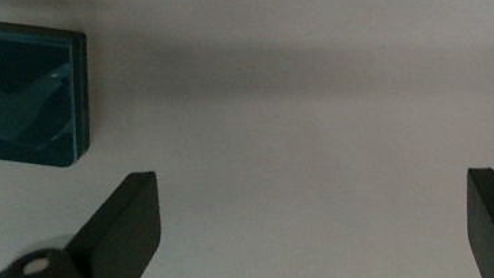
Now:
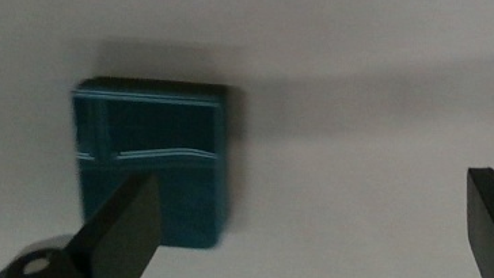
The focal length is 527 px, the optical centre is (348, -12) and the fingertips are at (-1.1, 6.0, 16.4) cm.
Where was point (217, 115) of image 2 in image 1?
[71, 56]
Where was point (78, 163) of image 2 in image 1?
out of view
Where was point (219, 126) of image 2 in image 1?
[72, 64]
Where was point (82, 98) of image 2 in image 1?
out of view
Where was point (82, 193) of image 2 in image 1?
out of view
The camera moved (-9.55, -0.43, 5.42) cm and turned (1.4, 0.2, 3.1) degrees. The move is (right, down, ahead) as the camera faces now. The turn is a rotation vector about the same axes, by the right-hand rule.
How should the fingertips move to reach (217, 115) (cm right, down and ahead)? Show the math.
Same point in image 1: (71, 56)
Lens distortion: small
Corrected for the turn = (71, 56) rotated by (-1.4, -0.2, -3.1) degrees = (72, 84)
Disparity in x = 72 − 217 = -145 px
Pixels from centre = 72 − 348 = -276 px
Depth = (focal length × move right − pixels from centre × move ahead) ÷ disparity = (527 × (-9.55) − (-276) × 5.42) ÷ (-145) = (-5032.85 − (-1495.92)) ÷ (-145) = -3536.93 ÷ (-145) = 24.4 cm
Right of the camera = (x − centre x) × depth ÷ focal length = (217 − 348) × 24.4 ÷ 527 = -6.1 cm
Down from the camera = (y − centre y) × depth ÷ focal length = (115 − (-12)) × 24.4 ÷ 527 = 5.9 cm
Offset = (right, down, depth) − fingertips = (-6.1, 5.9, 24.4) − (-1.1, 6.0, 16.4) = (-5.0, -0.1, 8.0) cm
Between the fingers? no
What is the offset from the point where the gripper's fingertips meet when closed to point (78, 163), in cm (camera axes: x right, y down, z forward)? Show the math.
Same point in image 1: out of view, so can't triangulate
Depth ≈ 24.6 cm
Right of the camera ≈ -12.8 cm
Down from the camera ≈ 8.3 cm
Offset = (right, down, depth) − fingertips = (-12.8, 8.3, 24.6) − (-1.1, 6.0, 16.4) = (-11.7, 2.3, 8.2) cm
Between the fingers? no
